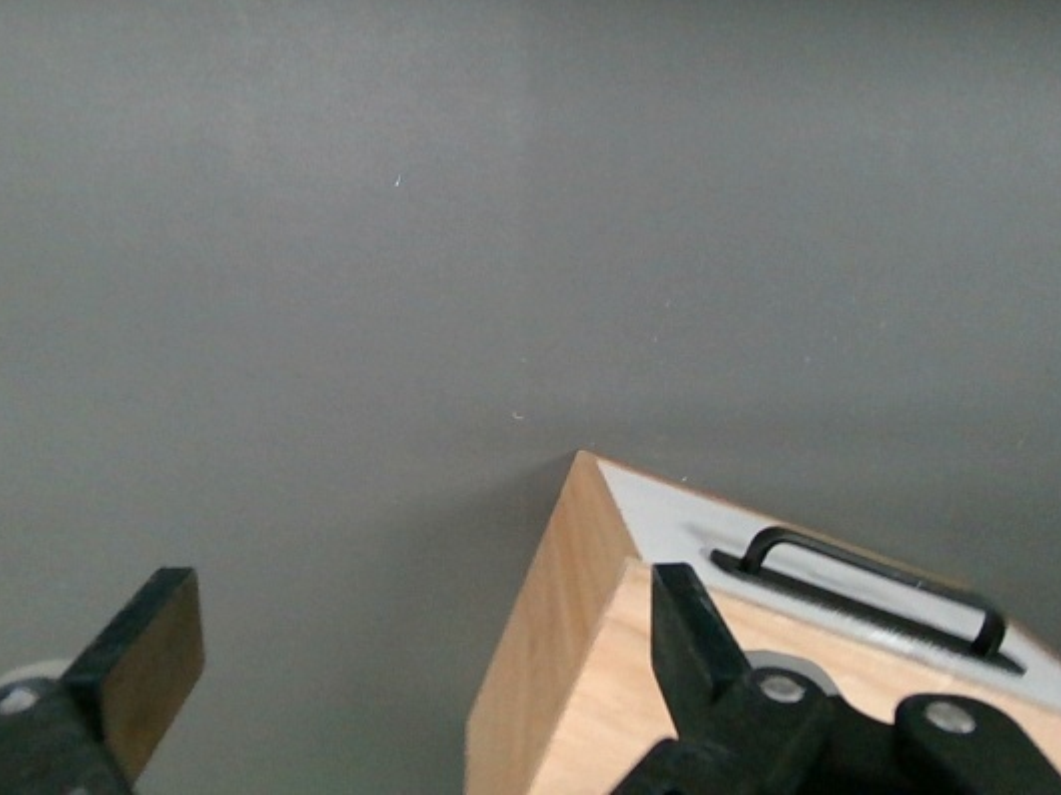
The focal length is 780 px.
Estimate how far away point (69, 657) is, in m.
0.645
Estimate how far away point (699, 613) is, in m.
0.128
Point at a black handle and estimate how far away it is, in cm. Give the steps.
Position in the image: (747, 565)
Opposite edges: (750, 546), (1003, 633)
Apparent size = sqrt((1003 - 750)**2 + (633 - 546)**2) = 268 px
Actual size ~ 16.4 cm
Distance from the camera = focal length * actual size / apparent size = 780 * 16.4 / 268 = 47.7 cm
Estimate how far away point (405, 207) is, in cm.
59.3
